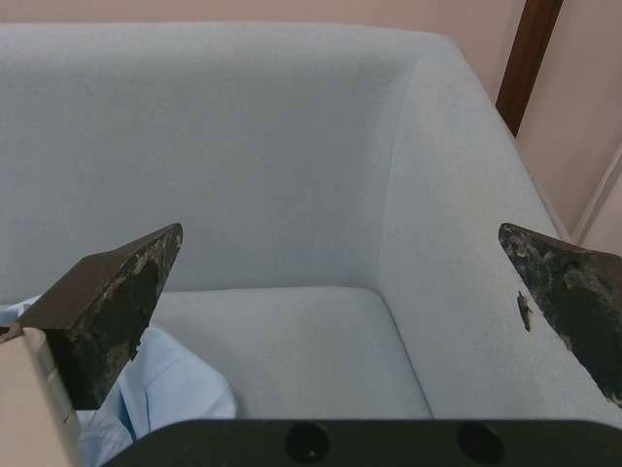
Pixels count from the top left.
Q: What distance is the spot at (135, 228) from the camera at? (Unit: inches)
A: 19.0in.
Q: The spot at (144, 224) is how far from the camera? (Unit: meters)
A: 0.478m.
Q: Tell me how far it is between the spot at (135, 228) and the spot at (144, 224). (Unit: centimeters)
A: 1.4cm.
